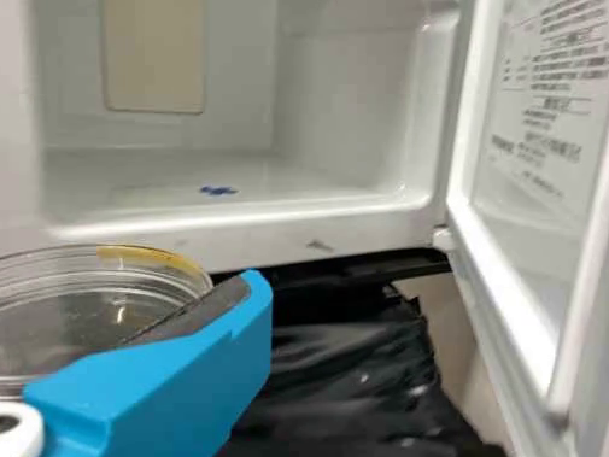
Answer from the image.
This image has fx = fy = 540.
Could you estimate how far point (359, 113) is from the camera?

roughly 17.4 inches

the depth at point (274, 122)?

roughly 21.5 inches

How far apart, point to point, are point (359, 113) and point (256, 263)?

roughly 7.2 inches

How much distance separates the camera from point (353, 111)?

roughly 17.6 inches

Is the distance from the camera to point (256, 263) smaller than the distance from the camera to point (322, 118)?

yep

